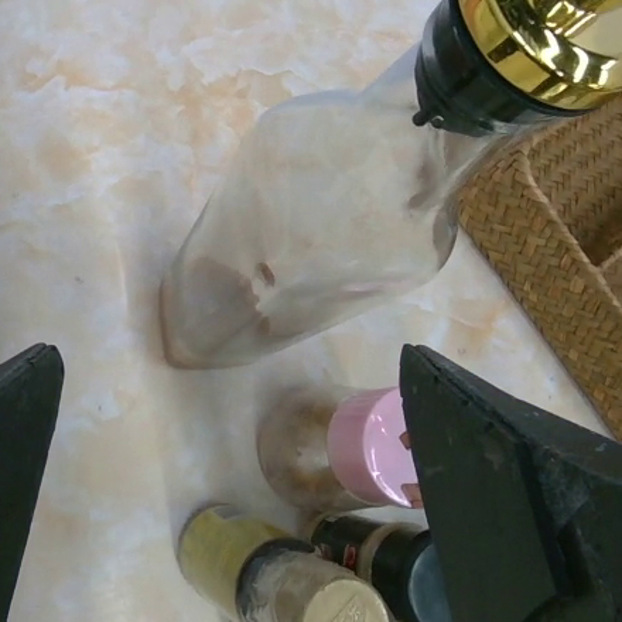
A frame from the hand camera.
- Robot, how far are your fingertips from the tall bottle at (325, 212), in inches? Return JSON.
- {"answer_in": 1.7}
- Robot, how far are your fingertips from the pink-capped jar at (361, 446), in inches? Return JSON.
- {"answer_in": 4.2}
